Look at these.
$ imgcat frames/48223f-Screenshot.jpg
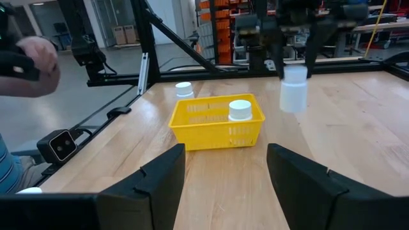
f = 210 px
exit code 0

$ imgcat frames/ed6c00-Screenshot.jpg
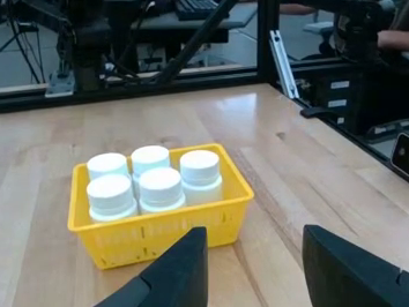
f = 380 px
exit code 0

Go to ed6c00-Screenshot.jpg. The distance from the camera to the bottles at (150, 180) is 30.3 cm.
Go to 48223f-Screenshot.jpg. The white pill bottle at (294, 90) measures 4.0 cm across.
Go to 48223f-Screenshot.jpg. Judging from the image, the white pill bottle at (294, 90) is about 7.5 cm long.
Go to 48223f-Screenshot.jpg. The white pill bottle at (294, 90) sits 32.1 cm from the camera.
